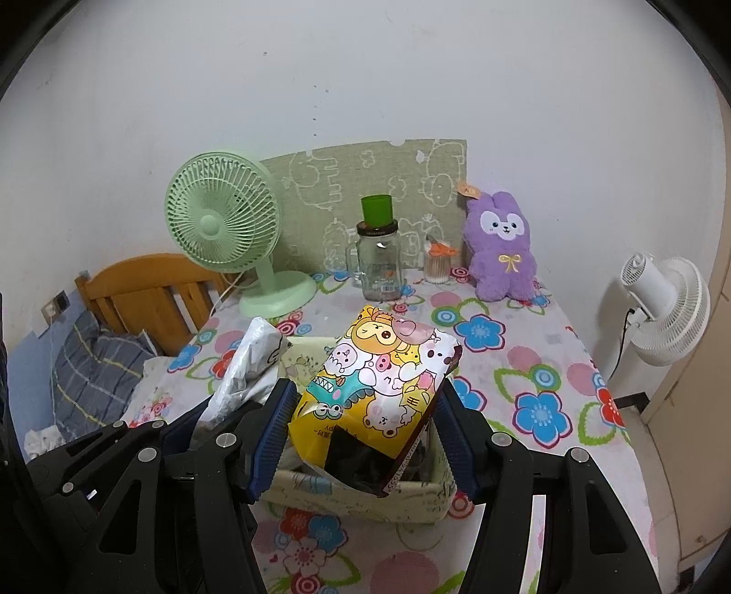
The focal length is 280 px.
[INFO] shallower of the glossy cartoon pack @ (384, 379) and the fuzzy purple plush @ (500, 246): The glossy cartoon pack.
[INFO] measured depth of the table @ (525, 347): 0.367 m.
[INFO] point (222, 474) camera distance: 0.059 m.
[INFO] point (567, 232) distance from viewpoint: 0.514 m.
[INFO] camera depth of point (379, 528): 0.200 m.
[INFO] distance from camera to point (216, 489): 0.053 m.
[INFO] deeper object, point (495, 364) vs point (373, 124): Point (373, 124).
